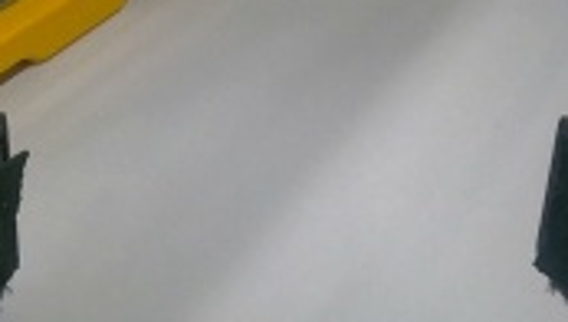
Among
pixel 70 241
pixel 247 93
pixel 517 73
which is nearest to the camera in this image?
pixel 70 241

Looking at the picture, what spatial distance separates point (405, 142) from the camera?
0.282 meters

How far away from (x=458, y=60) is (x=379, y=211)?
0.095 metres

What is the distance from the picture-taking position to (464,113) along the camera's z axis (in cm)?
29.6

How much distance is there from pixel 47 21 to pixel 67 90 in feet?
0.096

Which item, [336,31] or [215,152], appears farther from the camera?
[336,31]

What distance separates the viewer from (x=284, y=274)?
23.8cm

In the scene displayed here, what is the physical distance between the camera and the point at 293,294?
9.19 inches

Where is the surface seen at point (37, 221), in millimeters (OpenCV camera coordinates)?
(-85, 21, 239)

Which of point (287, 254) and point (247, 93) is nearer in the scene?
point (287, 254)

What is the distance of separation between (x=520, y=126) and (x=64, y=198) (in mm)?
180

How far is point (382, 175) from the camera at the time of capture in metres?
0.270

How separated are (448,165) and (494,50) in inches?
3.02

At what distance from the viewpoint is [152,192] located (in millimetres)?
253

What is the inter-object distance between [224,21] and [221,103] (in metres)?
0.053

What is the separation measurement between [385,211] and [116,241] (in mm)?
95

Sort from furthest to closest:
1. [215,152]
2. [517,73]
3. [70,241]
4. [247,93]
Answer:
[517,73] > [247,93] > [215,152] > [70,241]

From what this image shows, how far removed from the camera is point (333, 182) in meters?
0.266

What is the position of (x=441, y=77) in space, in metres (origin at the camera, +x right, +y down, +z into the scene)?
(0.066, -0.036, 0.310)

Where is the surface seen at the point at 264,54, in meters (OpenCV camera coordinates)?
(-0.009, -0.046, 0.308)

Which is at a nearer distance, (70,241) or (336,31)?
(70,241)

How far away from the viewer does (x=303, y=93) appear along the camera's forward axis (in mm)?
294

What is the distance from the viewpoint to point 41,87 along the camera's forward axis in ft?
0.920
